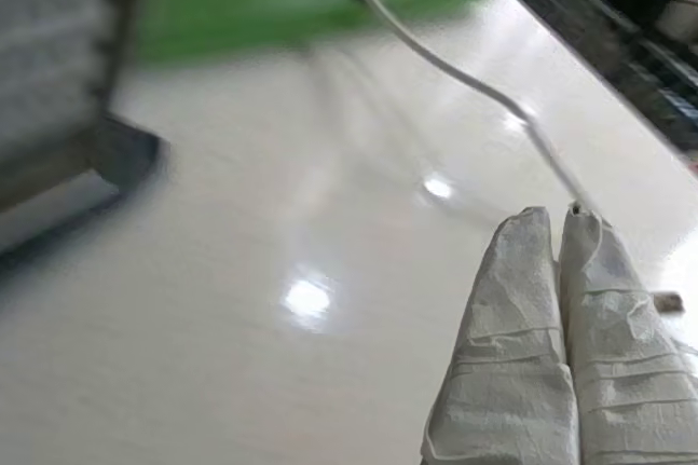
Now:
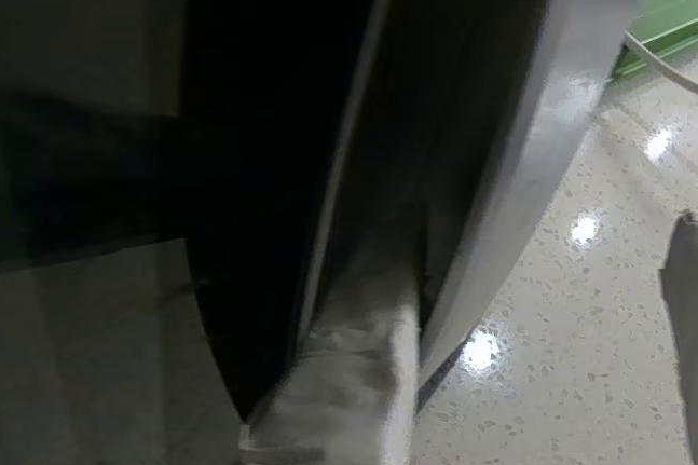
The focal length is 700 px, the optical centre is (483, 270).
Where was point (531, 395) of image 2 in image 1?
[151, 303]
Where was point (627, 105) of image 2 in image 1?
[356, 55]
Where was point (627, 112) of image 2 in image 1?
[355, 63]
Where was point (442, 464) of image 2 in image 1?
[30, 354]
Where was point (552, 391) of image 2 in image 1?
[176, 302]
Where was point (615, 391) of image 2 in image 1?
[244, 310]
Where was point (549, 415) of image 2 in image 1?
[164, 324]
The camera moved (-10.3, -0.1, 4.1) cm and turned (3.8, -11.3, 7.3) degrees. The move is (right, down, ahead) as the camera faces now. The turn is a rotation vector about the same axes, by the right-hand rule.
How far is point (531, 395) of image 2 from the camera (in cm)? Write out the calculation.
Same point in image 1: (151, 303)
Lens distortion: small
With the camera's turn undone = (151, 303) rotated by (-3.8, 11.3, -7.3) degrees = (315, 377)
Parallax in x = 315 - 531 = -216 px
Pixels from centre = 315 - 483 = -168 px
Depth = (focal length * move right - pixels from centre * move ahead) / parallax = (700 * (-10.3) - (-168) * 4.1) / (-216) = (-7210 - (-688.8)) / (-216) = -6521.2 / (-216) = 30.2 cm
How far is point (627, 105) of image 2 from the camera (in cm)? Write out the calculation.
Same point in image 1: (356, 55)
Lens distortion: small
With the camera's turn undone = (356, 55) rotated by (-3.8, 11.3, -7.3) degrees = (474, 117)
Parallax in x = 474 - 627 = -153 px
Pixels from centre = 474 - 483 = -9 px
Depth = (focal length * move right - pixels from centre * move ahead) / parallax = (700 * (-10.3) - (-9) * 4.1) / (-153) = (-7210 - (-36.9)) / (-153) = -7173.1 / (-153) = 46.9 cm
